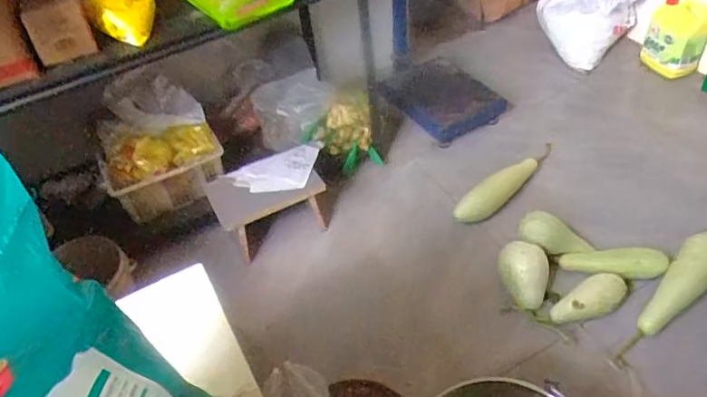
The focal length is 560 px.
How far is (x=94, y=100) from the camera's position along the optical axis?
1.777m

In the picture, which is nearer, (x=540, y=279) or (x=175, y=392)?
(x=175, y=392)

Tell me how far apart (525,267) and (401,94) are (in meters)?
0.840

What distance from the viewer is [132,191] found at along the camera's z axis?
1.761m

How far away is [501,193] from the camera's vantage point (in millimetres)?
1980

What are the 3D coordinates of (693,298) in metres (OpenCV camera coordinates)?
(0.960, 0.282, 1.575)

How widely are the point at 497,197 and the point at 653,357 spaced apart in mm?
698

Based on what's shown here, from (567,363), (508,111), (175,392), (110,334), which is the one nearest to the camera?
(110,334)

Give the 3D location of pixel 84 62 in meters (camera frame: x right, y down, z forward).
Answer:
(-0.695, -0.351, 1.446)

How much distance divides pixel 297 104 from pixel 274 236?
482 millimetres

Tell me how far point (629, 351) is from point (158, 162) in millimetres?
1501

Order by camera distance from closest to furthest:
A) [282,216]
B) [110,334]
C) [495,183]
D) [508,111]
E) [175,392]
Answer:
[110,334] < [175,392] < [282,216] < [495,183] < [508,111]

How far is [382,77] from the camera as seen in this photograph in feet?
7.021

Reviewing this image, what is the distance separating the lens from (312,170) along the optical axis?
175.1 centimetres

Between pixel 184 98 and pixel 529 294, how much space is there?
4.310 ft

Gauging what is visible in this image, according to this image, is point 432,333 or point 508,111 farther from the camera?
point 508,111

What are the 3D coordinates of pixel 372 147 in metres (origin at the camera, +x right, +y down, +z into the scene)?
(0.067, -0.186, 2.024)

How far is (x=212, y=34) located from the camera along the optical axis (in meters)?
1.845

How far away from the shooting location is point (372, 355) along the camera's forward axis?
1631mm

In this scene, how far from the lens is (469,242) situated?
1.848 meters

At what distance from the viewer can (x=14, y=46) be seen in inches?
52.62

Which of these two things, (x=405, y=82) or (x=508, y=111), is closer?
(x=405, y=82)

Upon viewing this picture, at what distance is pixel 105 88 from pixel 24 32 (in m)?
0.550
